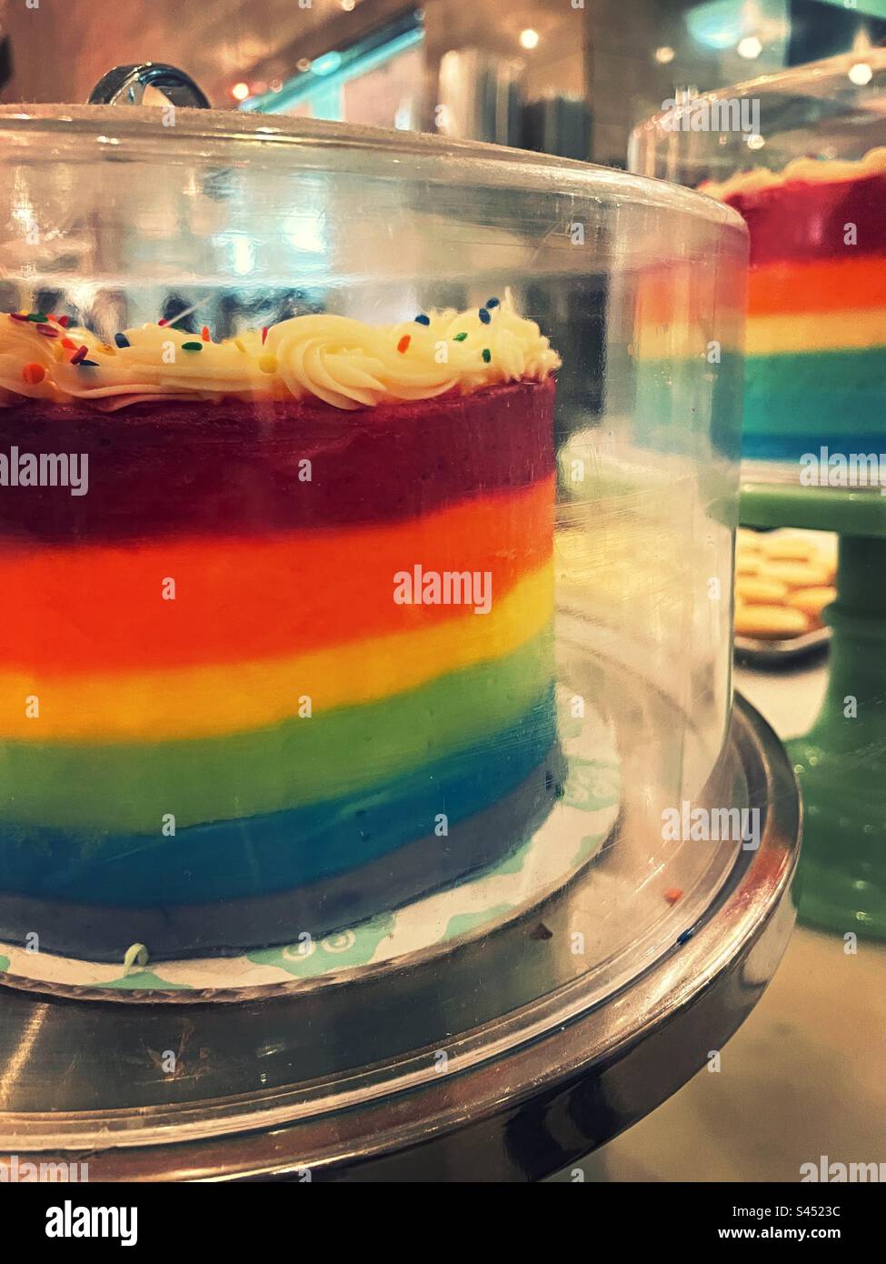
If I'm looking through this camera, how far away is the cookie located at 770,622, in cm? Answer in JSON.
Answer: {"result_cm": 98.8}
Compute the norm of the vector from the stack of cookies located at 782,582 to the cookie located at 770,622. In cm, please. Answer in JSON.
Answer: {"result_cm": 4.6}
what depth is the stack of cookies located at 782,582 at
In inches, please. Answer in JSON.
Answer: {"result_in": 40.1}
